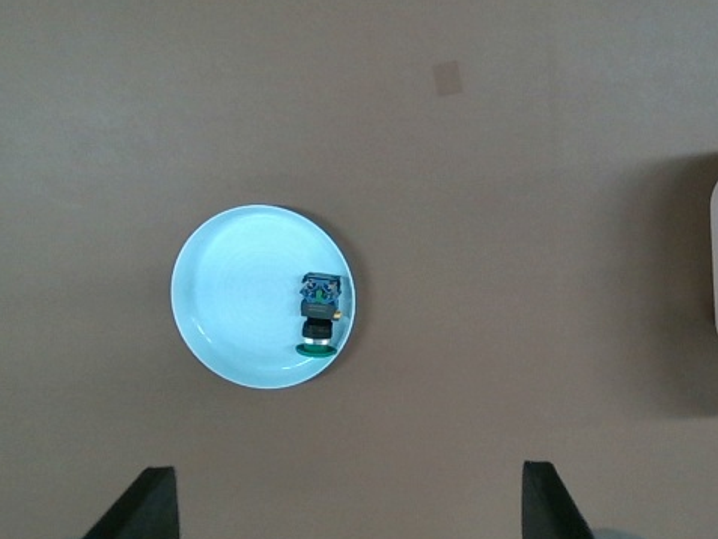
Operator: Estimate the gripper-frame move that brings the fingertips to the light blue plate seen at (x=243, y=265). [cm] No need to be exact. Reply in plain English.
Robot: The displacement from the fingertips to the light blue plate in the end-effector frame is 14 cm left, 1 cm up and 42 cm forward.
